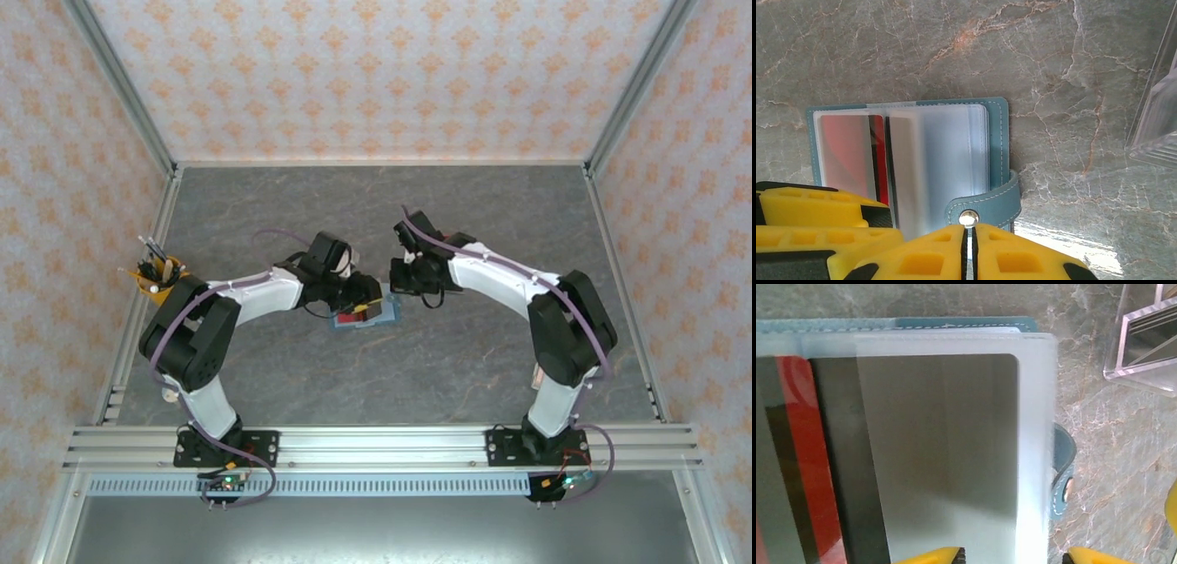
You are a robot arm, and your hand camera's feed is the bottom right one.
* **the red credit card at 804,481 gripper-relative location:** 5.3 cm to the left, then 2.6 cm up, then 0.0 cm forward.
